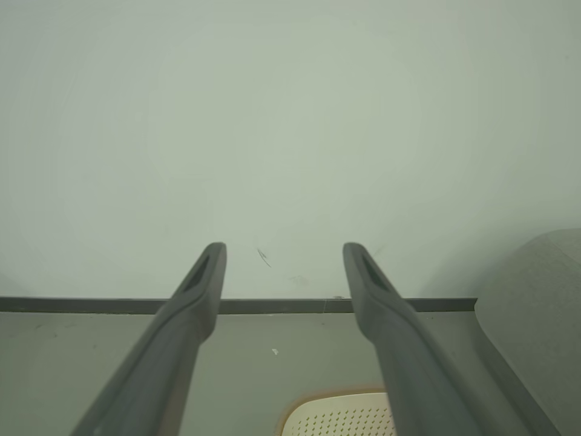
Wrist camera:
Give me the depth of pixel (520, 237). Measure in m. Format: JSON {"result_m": 0.660}
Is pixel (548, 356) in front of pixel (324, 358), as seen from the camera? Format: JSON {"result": true}
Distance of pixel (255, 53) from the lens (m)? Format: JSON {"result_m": 0.444}
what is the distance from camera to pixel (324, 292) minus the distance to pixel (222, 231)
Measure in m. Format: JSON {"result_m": 0.105}
